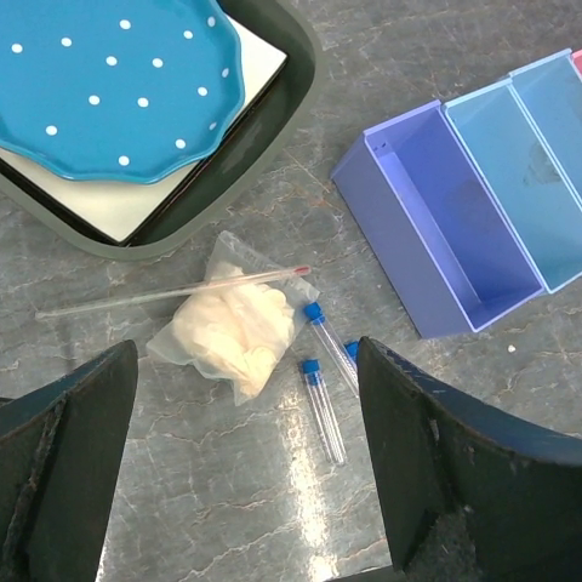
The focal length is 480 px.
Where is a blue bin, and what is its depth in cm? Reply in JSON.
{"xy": [456, 266], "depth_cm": 42.2}
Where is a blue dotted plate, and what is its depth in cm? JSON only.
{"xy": [101, 90], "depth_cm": 33.4}
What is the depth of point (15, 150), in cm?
29.4
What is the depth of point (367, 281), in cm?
40.6
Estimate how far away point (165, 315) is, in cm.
36.4
